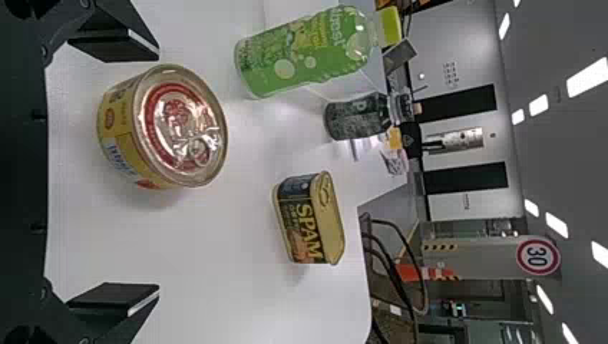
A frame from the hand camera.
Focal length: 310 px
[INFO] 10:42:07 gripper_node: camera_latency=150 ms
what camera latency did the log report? The log reported a camera latency of 150 ms.
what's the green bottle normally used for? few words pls holding a drink
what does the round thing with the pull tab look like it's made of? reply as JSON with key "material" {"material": "metal"}
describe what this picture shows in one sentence A sideways gripper-camera view of a white table with a round can, a SPAM tin and a couple of bottles on it, with a large indoor space with strip lights and a 30 sign behind.
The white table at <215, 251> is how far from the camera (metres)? 0.243
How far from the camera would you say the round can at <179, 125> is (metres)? 0.185
